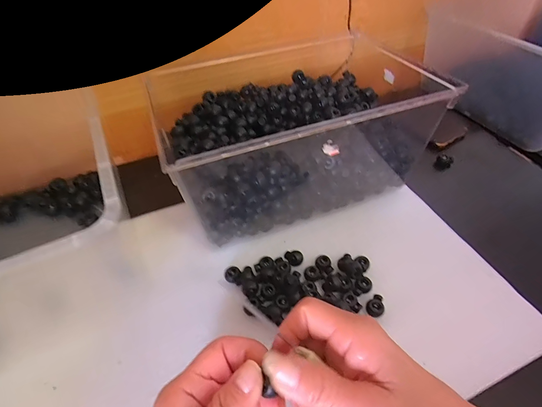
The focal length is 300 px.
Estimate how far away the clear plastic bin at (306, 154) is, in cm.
41.7
